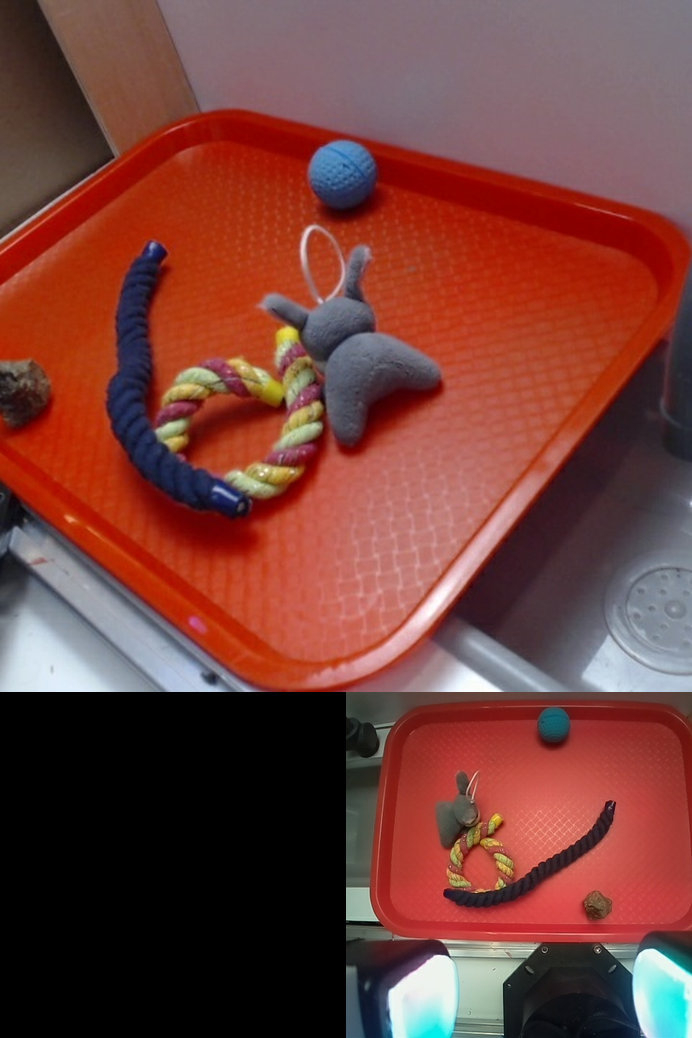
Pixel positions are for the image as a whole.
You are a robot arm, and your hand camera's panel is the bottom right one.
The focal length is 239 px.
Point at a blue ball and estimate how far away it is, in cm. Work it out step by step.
Position in the image: (553, 724)
Endpoints: (554, 707), (554, 743)
Span in the image = 743 - 707 = 36 px
Real span ≈ 4.7 cm
Depth = focal length × real span / span in the image = 239 × 4.7 / 36 = 31.2 cm
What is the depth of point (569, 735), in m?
0.327
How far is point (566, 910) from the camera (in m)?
0.304
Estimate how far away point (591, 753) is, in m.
0.324
